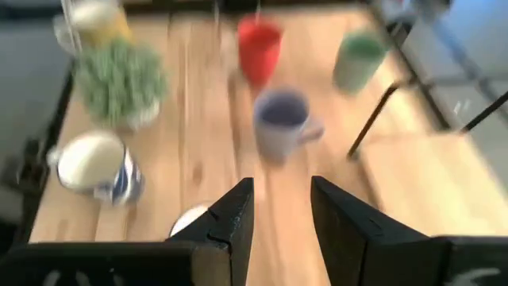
Prompt: If the gripper pushed the blue-grey mug near x=96, y=166 sideways away from itself, which way would the blue-grey mug near x=96, y=166 slide, left or right, from the camera's view?
Options: right | left
Response: left

Prompt: From the camera's view, the space between the blue-grey mug near x=96, y=166 and the red mug near x=259, y=35 lies on which side of the blue-grey mug near x=96, y=166, right or left?
Options: left | right
Response: right

